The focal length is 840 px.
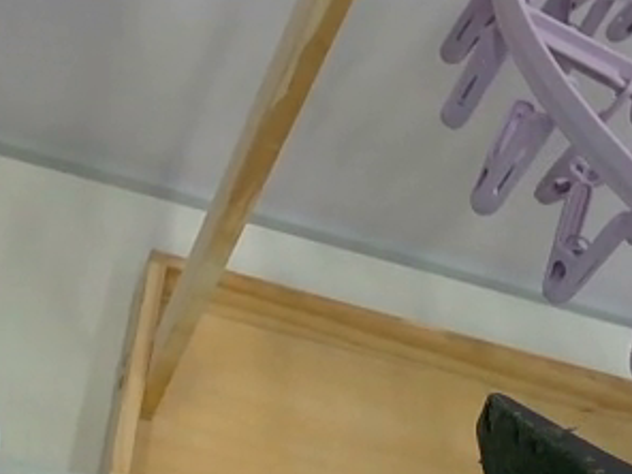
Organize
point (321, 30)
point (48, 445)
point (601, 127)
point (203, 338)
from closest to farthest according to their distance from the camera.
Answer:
point (601, 127), point (321, 30), point (48, 445), point (203, 338)

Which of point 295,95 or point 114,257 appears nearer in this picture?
point 295,95

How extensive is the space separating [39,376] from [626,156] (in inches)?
18.73

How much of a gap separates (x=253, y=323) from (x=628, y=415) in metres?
0.399

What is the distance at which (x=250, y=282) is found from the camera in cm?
73.8

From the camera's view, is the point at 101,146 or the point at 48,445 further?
the point at 101,146

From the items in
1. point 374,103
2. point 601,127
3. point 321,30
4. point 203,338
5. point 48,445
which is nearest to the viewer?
point 601,127

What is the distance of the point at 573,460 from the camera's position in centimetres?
11.1

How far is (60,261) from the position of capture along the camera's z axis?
74.1cm

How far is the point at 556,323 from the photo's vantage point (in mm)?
950

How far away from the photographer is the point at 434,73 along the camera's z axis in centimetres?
78.8

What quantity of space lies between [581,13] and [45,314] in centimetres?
47.0

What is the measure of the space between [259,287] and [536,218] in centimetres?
33.6

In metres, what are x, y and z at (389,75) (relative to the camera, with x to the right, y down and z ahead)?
(0.064, -0.145, 0.788)

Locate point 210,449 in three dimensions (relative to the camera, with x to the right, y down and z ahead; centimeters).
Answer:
(-8.6, 17.2, 66.1)

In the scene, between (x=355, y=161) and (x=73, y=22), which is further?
(x=355, y=161)

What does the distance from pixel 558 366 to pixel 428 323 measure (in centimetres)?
13.3

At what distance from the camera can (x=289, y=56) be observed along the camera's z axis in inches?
17.01

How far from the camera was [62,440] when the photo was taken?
0.621 metres

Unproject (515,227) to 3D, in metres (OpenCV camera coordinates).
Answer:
(0.209, -0.008, 0.921)

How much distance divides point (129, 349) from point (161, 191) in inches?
9.35

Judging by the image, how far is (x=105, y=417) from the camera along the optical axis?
64.9 cm

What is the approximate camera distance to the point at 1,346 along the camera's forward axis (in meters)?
0.655
